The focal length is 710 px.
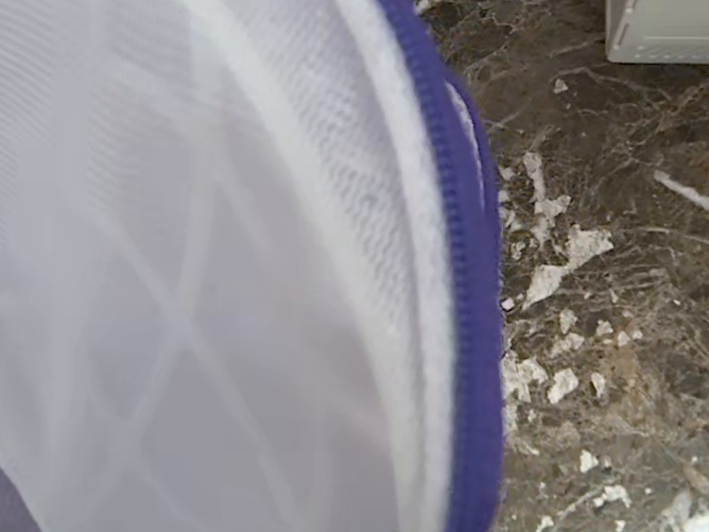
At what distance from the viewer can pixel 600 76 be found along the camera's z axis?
0.317 metres

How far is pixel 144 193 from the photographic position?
12.6 centimetres

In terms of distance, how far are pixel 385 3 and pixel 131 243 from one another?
0.076m

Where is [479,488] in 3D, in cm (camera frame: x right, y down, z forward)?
(1.3, 2.1, 7.6)

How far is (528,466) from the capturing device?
310 millimetres

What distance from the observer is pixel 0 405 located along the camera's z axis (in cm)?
17.9

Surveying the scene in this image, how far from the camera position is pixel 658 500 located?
298 millimetres

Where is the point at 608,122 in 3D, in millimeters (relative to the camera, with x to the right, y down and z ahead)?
(119, -62, 314)

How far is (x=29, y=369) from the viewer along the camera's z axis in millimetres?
170

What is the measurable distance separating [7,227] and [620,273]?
242 millimetres

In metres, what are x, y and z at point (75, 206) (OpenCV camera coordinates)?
(-0.051, -0.011, 0.141)

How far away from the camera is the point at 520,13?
32.8 centimetres

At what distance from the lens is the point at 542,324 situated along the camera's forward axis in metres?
0.313

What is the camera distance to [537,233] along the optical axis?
1.041 feet
